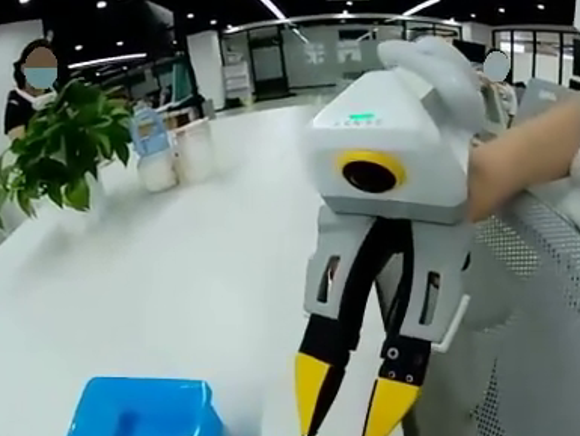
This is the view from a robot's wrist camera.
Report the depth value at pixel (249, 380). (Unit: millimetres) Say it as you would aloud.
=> two hundred fifty-four millimetres
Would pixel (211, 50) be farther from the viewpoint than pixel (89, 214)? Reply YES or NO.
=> YES
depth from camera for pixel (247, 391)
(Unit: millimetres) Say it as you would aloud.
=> two hundred forty-four millimetres
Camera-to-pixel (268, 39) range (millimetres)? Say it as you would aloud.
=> five thousand three hundred twenty-two millimetres
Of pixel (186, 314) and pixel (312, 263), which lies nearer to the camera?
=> pixel (312, 263)
